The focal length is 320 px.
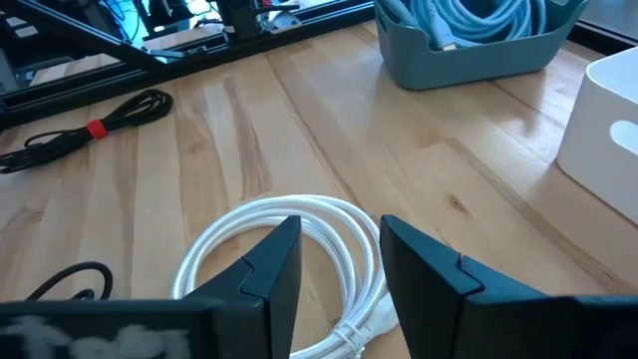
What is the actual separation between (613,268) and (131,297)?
13.14 inches

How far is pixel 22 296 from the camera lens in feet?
0.827

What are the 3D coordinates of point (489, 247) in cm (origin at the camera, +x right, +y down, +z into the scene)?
(12.4, 5.0, 23.0)

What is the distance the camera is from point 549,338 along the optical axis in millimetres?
43

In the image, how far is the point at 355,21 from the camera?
1.694 feet

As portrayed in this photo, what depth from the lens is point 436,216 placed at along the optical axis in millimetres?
254

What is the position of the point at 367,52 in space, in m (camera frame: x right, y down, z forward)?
(0.071, -0.175, 0.449)

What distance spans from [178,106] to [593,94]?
41.9 centimetres

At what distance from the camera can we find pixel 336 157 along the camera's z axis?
0.315 m

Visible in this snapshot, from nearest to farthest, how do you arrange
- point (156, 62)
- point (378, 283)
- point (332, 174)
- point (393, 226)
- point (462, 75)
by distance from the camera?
point (393, 226) < point (378, 283) < point (332, 174) < point (462, 75) < point (156, 62)

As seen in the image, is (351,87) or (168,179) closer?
(168,179)

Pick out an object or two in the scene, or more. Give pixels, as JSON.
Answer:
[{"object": "white cable coil", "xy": [343, 258]}]

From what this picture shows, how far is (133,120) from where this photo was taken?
0.394 meters

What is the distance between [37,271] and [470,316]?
337 mm

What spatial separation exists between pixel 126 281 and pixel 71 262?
0.062 m

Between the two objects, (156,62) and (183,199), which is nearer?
(183,199)

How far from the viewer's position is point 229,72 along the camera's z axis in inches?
18.20

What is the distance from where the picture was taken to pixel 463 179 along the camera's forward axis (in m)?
0.275
